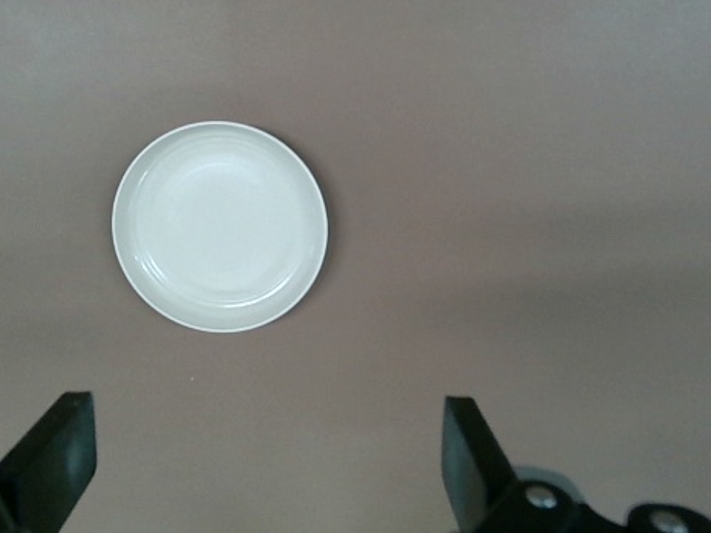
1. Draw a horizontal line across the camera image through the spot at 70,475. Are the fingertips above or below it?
Above.
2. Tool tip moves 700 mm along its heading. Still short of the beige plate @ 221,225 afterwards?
No.
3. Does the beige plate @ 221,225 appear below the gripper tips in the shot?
No.
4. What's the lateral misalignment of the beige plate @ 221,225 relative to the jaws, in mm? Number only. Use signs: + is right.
-72
